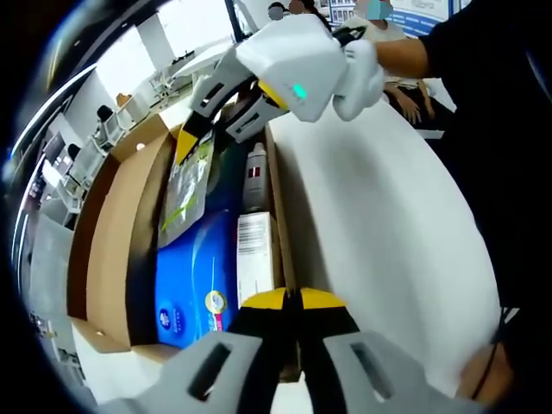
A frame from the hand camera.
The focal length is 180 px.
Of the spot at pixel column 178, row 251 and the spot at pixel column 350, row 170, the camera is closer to the spot at pixel column 178, row 251.
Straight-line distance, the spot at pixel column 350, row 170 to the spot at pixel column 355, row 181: 2.0 centimeters.
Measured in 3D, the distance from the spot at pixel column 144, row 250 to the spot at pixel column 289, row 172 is 21.4 centimeters.
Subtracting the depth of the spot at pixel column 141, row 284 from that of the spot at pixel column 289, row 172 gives 12.1 centimeters.
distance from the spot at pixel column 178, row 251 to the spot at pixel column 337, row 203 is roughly 18.7 centimeters
